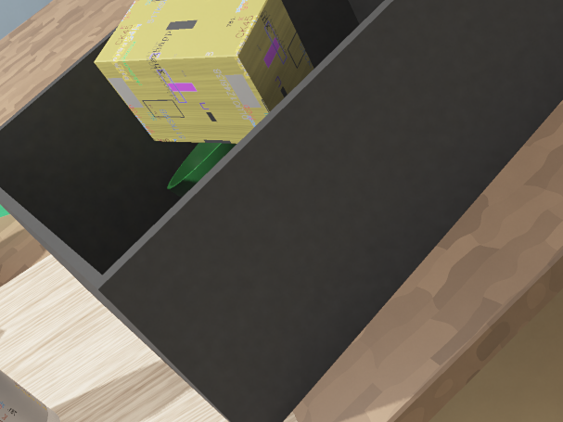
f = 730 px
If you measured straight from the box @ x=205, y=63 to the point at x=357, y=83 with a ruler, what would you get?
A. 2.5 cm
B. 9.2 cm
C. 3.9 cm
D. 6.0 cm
B
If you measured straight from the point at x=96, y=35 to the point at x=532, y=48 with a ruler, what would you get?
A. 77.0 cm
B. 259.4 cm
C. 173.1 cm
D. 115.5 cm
A
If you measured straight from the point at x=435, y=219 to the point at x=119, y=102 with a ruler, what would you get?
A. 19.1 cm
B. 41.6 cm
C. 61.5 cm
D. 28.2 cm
D
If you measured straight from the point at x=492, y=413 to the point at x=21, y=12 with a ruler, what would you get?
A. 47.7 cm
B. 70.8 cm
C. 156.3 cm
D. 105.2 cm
D
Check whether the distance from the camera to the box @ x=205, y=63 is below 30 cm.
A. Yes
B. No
B
